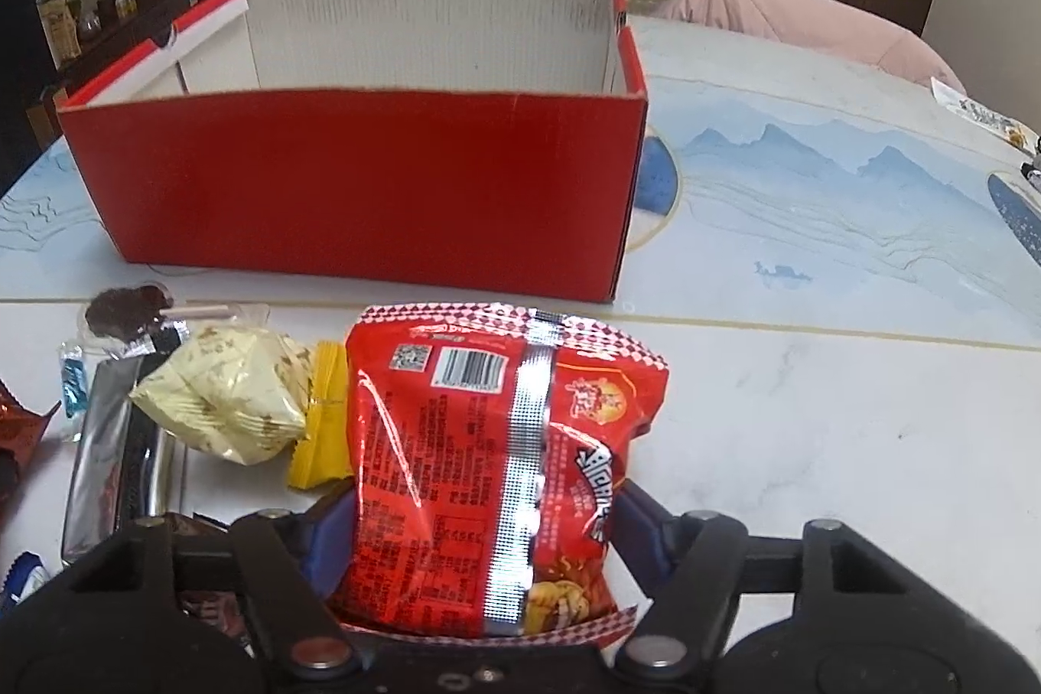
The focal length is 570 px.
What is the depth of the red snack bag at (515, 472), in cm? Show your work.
Real size ≈ 6.7 cm
Edges: (352, 464), (624, 478)
Size in pixels = √((624 - 352)² + (478 - 464)²) = 272 px
Depth = focal length · real size / size in pixels = 570 · 6.7 / 272 = 14.0 cm
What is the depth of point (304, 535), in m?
0.10
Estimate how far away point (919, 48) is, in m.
0.56
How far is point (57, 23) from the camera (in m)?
1.62
